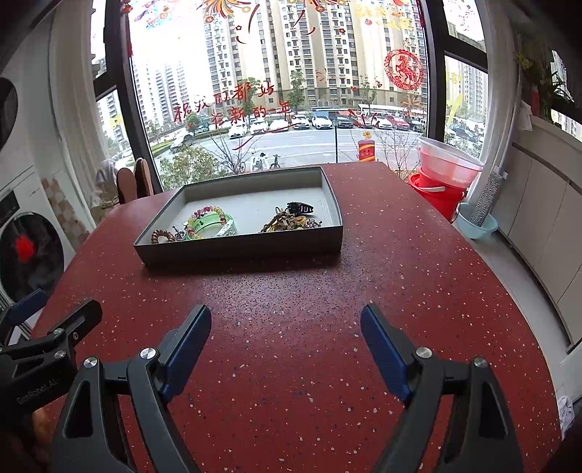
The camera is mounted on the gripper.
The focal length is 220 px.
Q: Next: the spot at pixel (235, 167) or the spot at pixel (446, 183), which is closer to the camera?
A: The spot at pixel (446, 183)
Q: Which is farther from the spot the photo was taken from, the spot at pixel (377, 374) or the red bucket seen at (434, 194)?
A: The red bucket seen at (434, 194)
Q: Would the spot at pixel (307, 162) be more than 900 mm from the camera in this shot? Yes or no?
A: Yes
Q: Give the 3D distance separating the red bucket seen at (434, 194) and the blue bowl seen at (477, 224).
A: Around 478 mm
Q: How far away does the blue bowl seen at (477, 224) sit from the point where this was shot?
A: Around 996 mm
